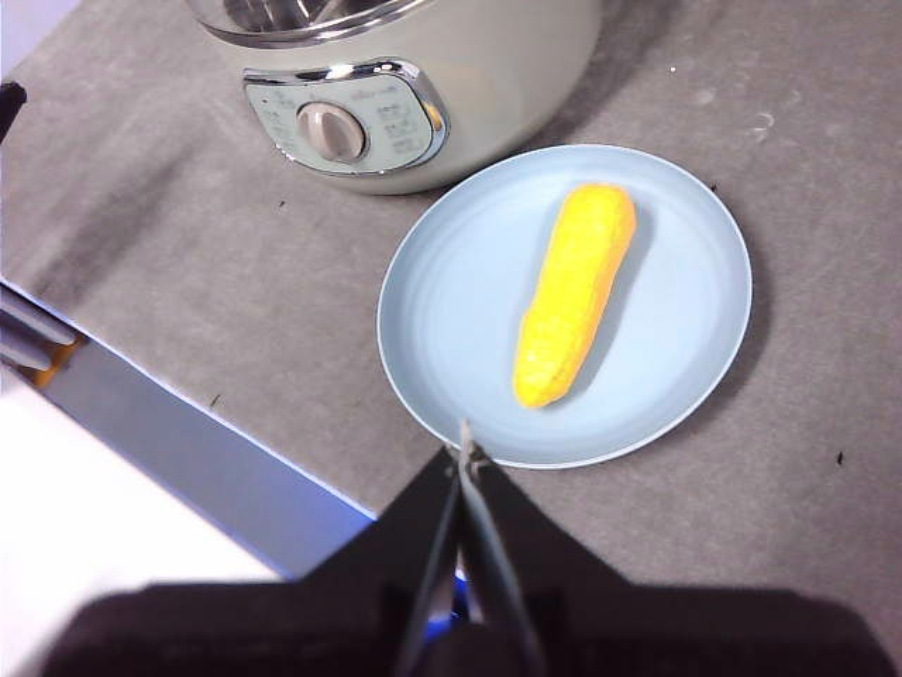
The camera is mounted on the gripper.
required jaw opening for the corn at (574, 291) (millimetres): 37
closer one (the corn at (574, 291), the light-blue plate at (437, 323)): corn
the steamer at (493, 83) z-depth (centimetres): 36.0
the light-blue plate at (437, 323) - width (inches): 7.8
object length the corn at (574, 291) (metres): 0.127
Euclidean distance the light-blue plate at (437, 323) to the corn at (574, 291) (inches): 3.6
